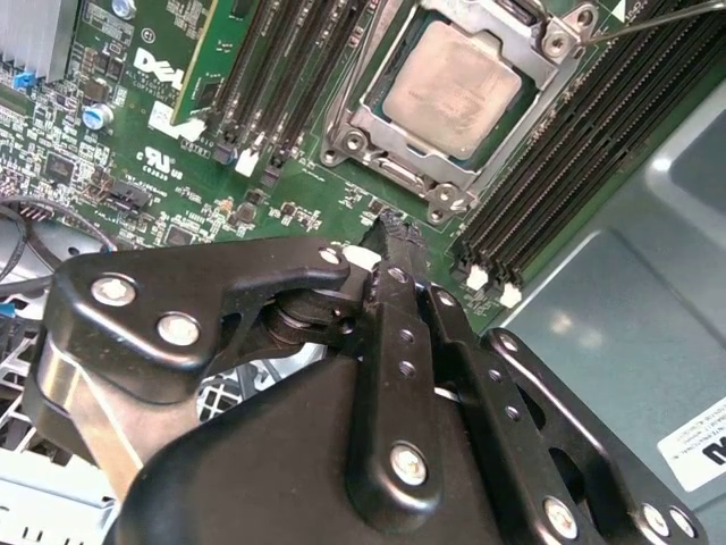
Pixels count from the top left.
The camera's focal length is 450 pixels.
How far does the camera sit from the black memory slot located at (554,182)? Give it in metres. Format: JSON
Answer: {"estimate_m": 0.198}
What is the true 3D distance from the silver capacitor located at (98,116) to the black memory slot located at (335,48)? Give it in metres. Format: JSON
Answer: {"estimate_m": 0.098}
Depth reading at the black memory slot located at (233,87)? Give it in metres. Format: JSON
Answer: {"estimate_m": 0.175}
